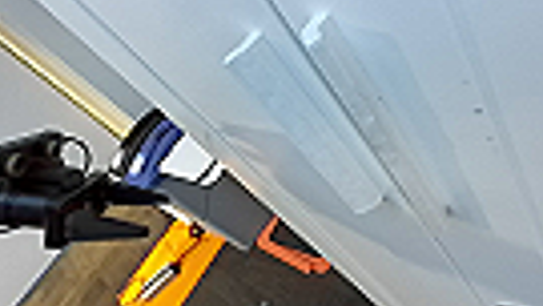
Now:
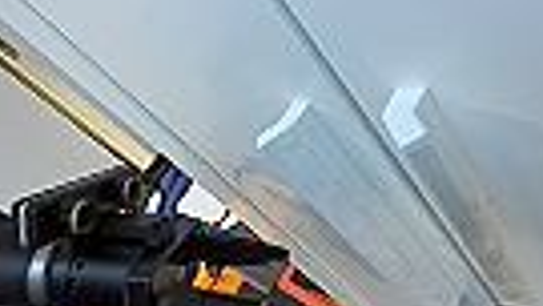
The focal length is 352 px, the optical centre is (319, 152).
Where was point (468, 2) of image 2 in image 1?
out of view
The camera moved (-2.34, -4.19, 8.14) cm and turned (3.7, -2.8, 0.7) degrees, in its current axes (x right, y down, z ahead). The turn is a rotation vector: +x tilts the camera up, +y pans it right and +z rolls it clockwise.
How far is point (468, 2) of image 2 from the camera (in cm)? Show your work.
Match in image 1: out of view, so can't triangulate
Depth by eye ≈ 9.9 cm
